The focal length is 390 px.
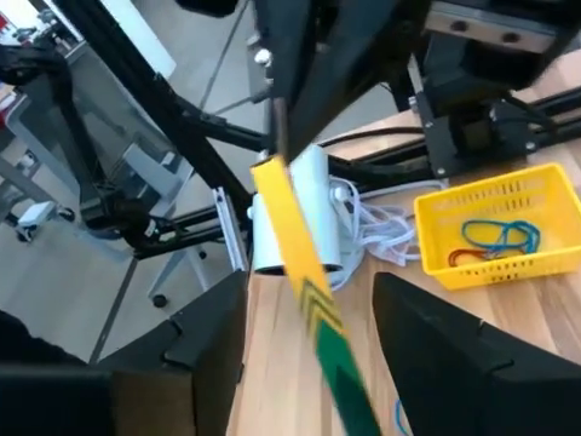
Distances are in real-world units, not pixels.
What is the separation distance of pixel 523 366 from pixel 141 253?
0.781 metres

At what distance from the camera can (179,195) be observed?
161.8 centimetres

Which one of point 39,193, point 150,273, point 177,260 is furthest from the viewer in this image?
point 39,193

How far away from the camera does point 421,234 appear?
449 mm

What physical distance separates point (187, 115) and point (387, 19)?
16.66 inches

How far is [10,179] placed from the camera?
2.782m

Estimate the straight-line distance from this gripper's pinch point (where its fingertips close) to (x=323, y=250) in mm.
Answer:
338

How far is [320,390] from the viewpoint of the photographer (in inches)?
17.52

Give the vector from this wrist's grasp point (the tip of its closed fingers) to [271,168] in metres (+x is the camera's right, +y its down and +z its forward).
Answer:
(-0.012, -0.035, 0.016)

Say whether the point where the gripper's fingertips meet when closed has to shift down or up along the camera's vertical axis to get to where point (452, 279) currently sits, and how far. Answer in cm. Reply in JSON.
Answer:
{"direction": "down", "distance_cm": 4.6}

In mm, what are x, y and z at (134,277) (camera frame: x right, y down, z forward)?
(-884, 339, 2188)

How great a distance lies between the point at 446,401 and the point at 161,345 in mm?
51

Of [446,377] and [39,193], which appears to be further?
[39,193]

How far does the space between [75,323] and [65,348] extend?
143 mm

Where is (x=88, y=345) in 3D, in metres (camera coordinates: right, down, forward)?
(-1.044, 0.661, 1.978)

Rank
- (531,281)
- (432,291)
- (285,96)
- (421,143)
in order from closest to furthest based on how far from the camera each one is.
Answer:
1. (285,96)
2. (531,281)
3. (432,291)
4. (421,143)

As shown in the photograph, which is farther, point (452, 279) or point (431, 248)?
point (431, 248)

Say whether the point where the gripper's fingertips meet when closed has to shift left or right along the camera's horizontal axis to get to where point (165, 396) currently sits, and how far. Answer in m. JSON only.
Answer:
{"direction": "left", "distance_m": 0.022}

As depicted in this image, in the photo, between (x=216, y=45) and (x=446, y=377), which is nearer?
(x=446, y=377)

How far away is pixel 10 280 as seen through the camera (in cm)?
292.2

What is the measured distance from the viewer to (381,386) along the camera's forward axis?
418 millimetres

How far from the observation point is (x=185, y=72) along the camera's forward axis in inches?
151.23

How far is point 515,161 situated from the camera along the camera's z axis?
20.44 inches

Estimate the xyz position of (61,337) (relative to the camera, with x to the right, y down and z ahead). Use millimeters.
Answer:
(-1290, 670, 2139)

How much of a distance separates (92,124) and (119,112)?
0.507 ft

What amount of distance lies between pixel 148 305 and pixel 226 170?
1593 mm

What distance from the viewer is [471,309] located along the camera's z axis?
42.8cm
